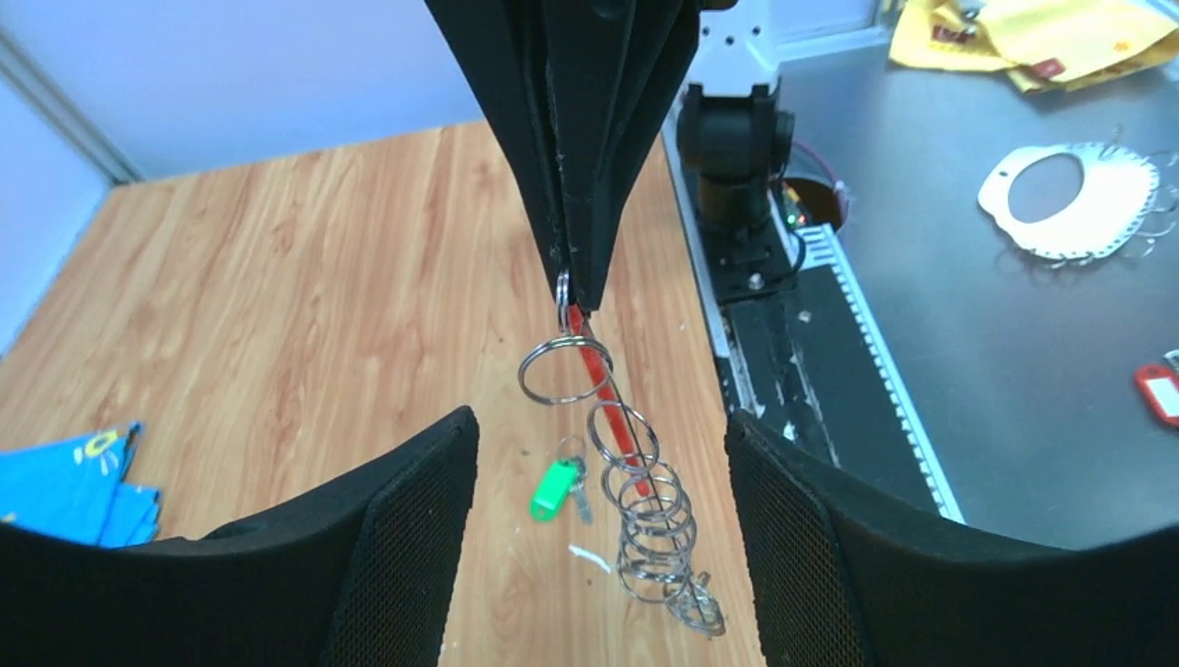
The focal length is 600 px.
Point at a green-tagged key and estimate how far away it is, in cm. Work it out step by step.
Pixel: (558, 480)
Endpoints: (536, 519), (569, 461)
Apparent size = sqrt((569 - 536)^2 + (519 - 461)^2) = 67 px
Actual size ≈ 4.7 cm
Distance = focal length * actual size / apparent size = 600 * 4.7 / 67 = 42.1 cm
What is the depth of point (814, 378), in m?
0.457
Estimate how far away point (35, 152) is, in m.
0.710
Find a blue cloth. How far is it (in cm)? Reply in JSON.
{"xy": [67, 499], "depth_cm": 48.3}
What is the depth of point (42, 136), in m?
0.720
